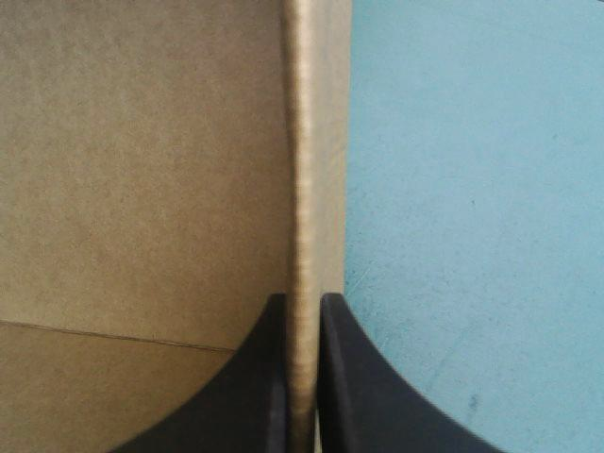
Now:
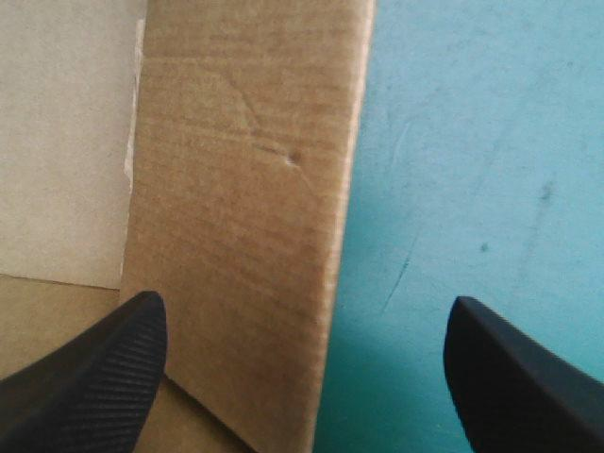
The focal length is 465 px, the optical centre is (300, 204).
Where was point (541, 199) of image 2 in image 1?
[469, 404]
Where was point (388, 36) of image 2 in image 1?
[380, 284]
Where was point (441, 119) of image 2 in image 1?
[408, 339]
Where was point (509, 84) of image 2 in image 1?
[450, 325]
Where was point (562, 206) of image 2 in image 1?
[483, 411]
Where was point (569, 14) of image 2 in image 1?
[487, 291]
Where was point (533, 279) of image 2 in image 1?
out of view
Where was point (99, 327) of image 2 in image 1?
on the gripper
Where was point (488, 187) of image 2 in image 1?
[435, 389]
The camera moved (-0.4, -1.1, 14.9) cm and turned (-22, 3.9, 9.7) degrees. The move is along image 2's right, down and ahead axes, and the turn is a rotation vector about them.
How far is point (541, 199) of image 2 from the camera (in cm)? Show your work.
In image 1: (469, 404)
Lens distortion: small
Corrected for the turn = (469, 404) rotated by (22, -3.9, -9.7) degrees = (437, 188)
Shift in x = 437 − 541 = -104 px
Pixels from centre = 437 − 300 = 137 px
Depth = (focal length × move right − pixels from centre × move ahead) / shift = (465 × (-0.4) − 137 × 14.9) / (-104) = (-186 − 2041.3) / (-104) = -2227.3 / (-104) = 21.4 cm
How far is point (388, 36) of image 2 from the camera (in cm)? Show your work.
In image 1: (380, 284)
Lens distortion: small
Corrected for the turn = (380, 284) rotated by (22, -3.9, -9.7) degrees = (345, 92)
Shift in y = 92 − 36 = 56 px
Pixels from centre = 92 − 204 = -112 px
Depth = (focal length × move down − pixels from centre × move ahead) / shift = (465 × (-1.1) − (-112) × 14.9) / 56 = (-511.5 − (-1668.8)) / 56 = 1157.3 / 56 = 20.7 cm
